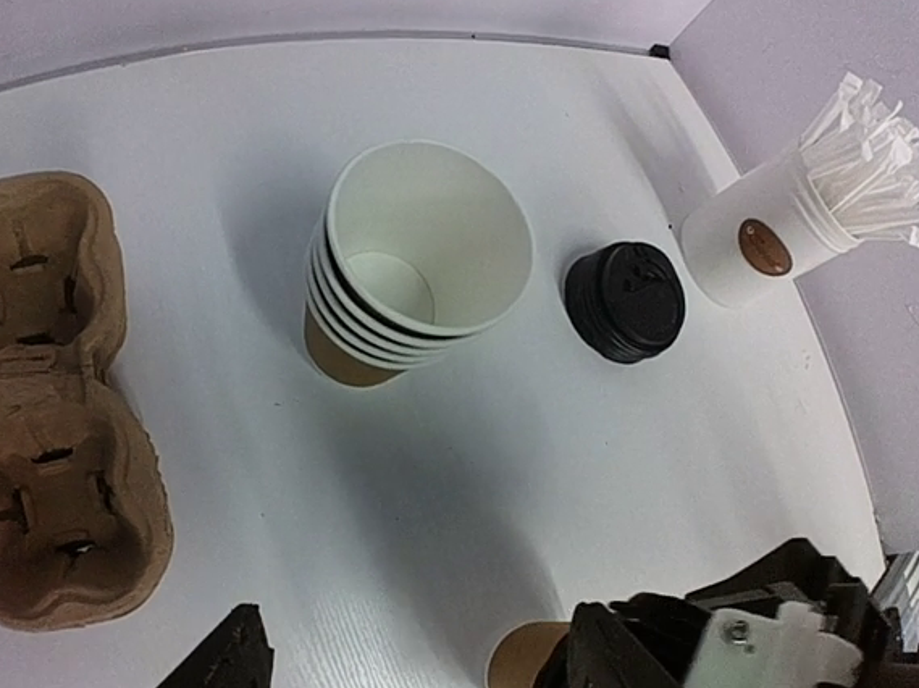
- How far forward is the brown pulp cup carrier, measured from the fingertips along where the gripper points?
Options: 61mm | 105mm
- 105mm
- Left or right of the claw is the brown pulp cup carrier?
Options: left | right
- left
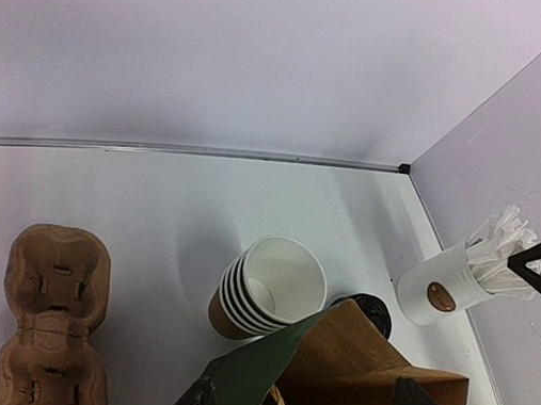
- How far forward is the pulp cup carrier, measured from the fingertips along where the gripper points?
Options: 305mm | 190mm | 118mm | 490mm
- 118mm
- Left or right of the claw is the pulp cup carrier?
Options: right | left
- left
